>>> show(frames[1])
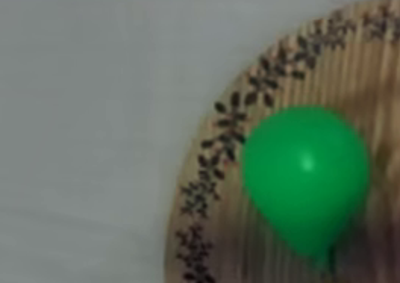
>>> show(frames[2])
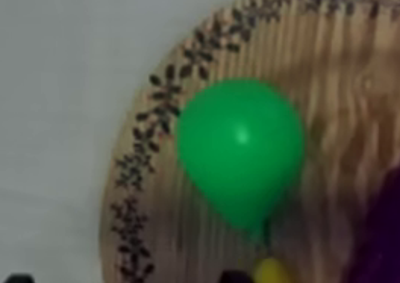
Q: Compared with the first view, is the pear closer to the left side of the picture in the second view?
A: yes
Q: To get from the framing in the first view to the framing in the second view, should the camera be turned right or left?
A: right
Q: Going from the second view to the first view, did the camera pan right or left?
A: left
